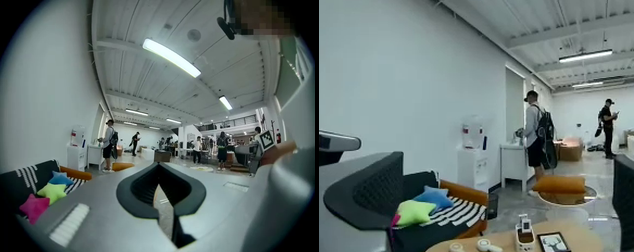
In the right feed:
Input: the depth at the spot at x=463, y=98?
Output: roughly 2.30 m
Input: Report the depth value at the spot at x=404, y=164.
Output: roughly 1.65 m
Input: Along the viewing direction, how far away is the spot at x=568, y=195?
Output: roughly 1.51 m
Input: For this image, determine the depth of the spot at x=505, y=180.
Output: roughly 3.13 m
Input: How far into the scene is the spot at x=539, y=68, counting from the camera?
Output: roughly 4.35 m
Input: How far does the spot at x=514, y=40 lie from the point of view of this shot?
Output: roughly 2.86 m
